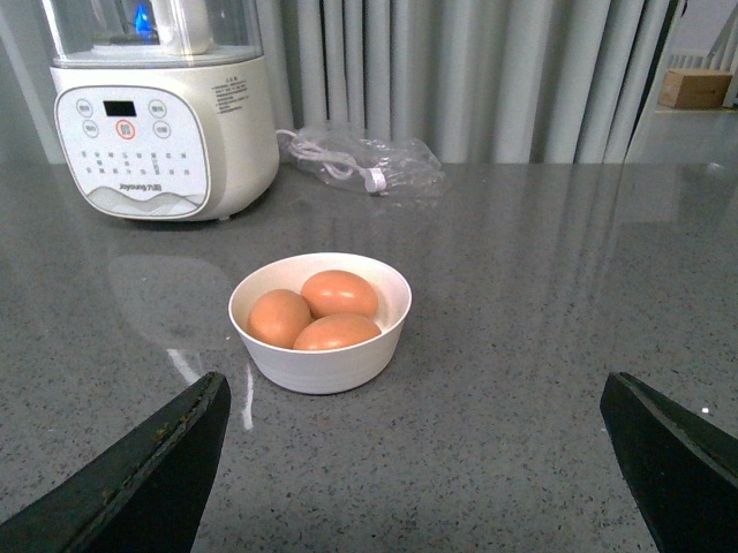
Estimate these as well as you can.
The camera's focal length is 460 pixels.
Q: Along the approach direction, how far is the white kitchen appliance past the fingertips? Roughly is fine. Write numbers in words.
A: Thirty-seven centimetres.
Q: The top egg near (334, 290) sideways from the fingers: how far? Roughly is fine. Write numbers in words.
A: Three centimetres to the left.
Q: For the white kitchen appliance, what's the left/right correction for the gripper? Roughly is fine. Write numbers in words.
A: Twenty centimetres to the left.
Q: Give the distance from the end effector fingertips to the bowl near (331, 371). Roughly is fine. Write numbers in words.
A: Seventeen centimetres.
Q: How far forward along the gripper's pointing direction does the top egg near (334, 290) sit relative to the gripper's fingertips? Roughly is fine. Write numbers in words.
A: Twenty centimetres.
